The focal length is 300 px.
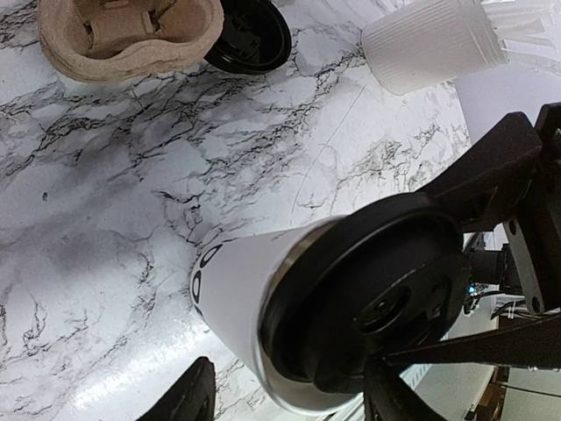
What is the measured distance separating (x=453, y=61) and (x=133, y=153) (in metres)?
0.313

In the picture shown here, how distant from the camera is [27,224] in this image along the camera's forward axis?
0.127 m

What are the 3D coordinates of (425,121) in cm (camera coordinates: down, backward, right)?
(-14.1, -39.1, 20.7)

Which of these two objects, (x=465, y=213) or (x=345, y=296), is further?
(x=465, y=213)

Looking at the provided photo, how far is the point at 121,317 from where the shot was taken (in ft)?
0.517

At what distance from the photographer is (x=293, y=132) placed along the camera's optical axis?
0.796 feet

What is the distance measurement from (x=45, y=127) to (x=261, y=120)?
0.517ft

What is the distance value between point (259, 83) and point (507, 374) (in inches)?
145.60

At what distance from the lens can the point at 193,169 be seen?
0.191m

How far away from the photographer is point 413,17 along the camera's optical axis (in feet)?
0.820

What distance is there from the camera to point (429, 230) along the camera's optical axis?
3.38 inches

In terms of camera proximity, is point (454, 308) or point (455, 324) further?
point (455, 324)

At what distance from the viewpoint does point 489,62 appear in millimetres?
229

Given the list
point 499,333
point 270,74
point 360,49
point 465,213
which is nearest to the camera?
point 499,333

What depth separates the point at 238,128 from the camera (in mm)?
212

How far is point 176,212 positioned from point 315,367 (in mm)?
138

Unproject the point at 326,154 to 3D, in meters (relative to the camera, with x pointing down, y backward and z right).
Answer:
(-0.056, -0.263, 0.037)
